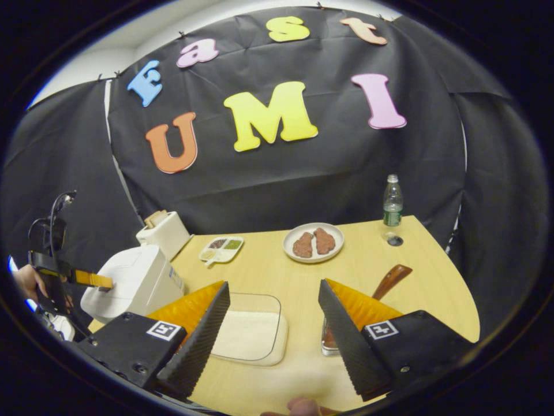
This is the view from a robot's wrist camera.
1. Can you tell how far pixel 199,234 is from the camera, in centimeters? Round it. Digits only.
92
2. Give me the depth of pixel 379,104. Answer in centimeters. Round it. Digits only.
56
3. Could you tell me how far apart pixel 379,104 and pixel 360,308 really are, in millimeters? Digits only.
823
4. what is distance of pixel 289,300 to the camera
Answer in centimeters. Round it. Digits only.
40
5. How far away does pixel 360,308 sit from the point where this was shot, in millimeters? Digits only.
91
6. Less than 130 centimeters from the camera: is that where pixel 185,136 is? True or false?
True.
